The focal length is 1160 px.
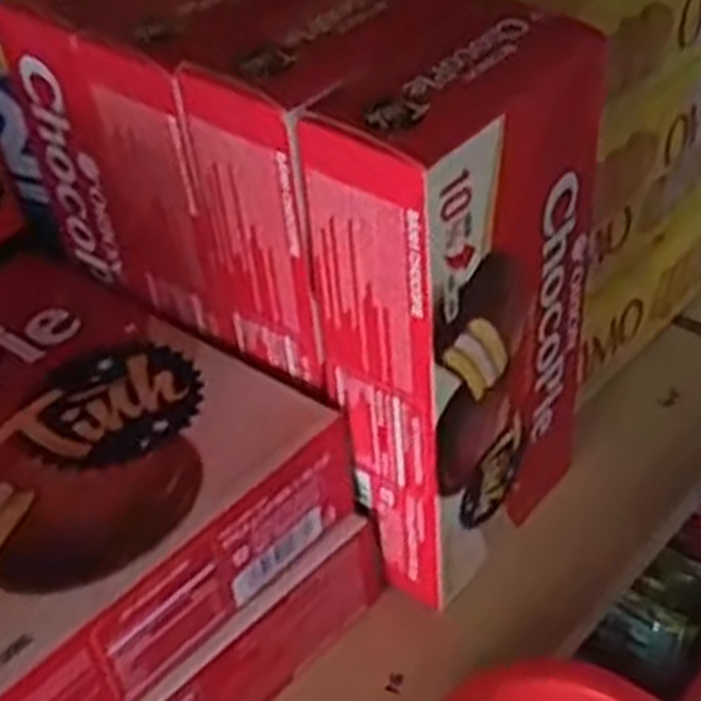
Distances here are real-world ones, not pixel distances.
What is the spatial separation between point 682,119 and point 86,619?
369mm

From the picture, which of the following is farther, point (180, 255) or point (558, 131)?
point (180, 255)

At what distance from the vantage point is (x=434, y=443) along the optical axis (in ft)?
1.515

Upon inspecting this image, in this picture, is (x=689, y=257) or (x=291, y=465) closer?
(x=291, y=465)

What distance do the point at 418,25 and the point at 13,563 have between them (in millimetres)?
252

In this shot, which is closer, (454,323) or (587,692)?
(454,323)

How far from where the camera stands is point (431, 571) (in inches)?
20.67

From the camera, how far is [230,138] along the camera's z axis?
1.455 feet

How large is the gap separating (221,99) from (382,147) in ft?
0.257

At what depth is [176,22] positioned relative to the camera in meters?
0.466

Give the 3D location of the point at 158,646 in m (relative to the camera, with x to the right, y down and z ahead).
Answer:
(-0.073, 0.113, 0.442)

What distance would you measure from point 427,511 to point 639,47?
8.57 inches

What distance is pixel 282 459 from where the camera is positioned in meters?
0.468

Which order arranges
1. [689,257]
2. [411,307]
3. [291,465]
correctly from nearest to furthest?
[411,307], [291,465], [689,257]

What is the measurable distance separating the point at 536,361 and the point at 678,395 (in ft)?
0.552

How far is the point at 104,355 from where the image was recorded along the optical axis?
1.741 feet

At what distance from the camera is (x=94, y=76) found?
0.482 m

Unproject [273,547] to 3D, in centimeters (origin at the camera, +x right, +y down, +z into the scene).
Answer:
(-3.2, 8.2, 47.9)

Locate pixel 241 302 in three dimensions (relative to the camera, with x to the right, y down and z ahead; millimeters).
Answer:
(-46, -20, 502)

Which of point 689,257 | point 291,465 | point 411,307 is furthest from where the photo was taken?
point 689,257

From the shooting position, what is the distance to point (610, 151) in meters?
0.522

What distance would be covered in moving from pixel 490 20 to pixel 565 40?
29 mm

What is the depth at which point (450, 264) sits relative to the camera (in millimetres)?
413
